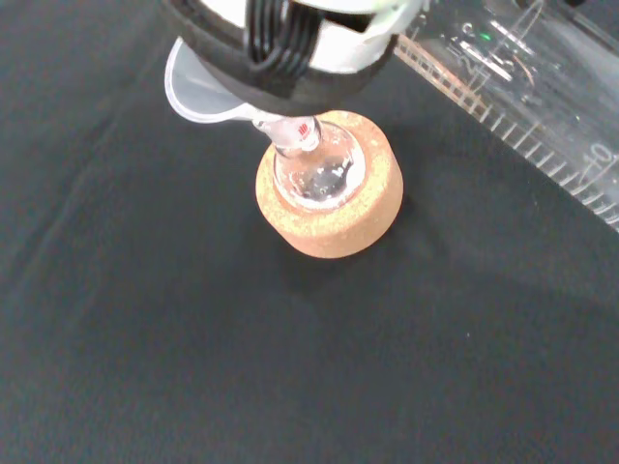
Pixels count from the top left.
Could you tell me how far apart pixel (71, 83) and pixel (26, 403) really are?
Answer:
0.253 m
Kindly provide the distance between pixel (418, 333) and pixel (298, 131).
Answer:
0.118 m
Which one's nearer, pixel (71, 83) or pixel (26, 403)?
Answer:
pixel (26, 403)
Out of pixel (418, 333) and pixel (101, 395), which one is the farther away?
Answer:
pixel (101, 395)
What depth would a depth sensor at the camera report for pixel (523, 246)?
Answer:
0.299 m
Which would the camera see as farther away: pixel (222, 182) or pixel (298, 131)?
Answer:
pixel (222, 182)
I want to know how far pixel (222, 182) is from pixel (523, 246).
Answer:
0.190 m
